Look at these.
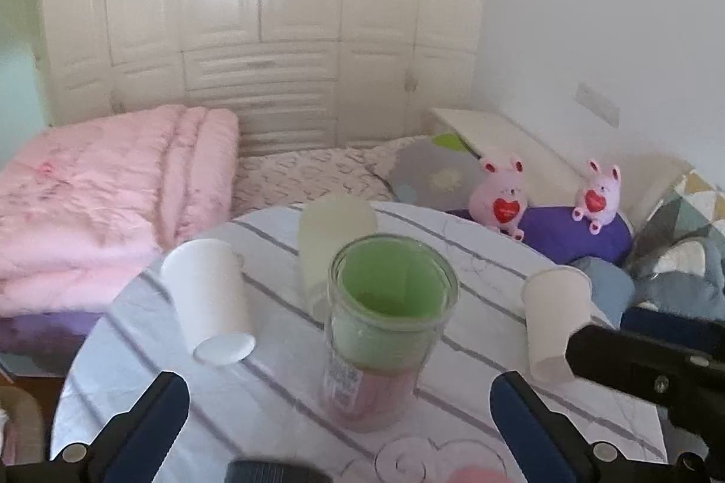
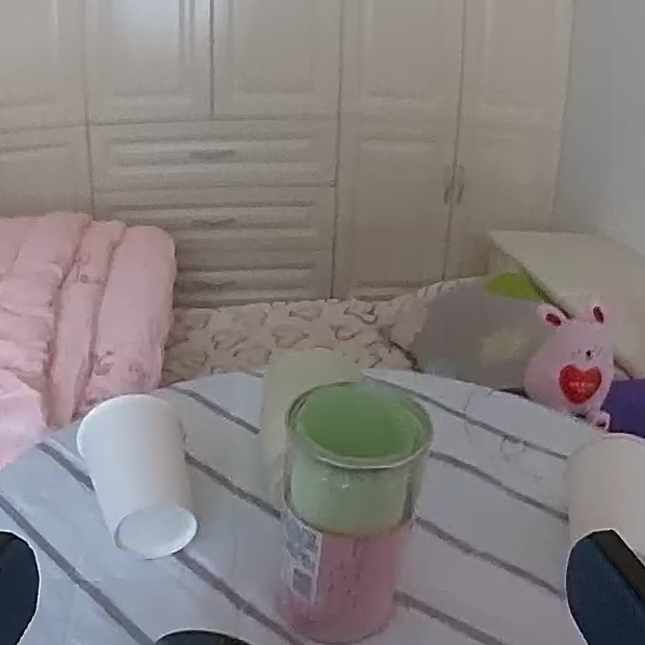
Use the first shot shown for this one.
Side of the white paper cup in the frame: left.
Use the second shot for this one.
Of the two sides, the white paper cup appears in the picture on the left.
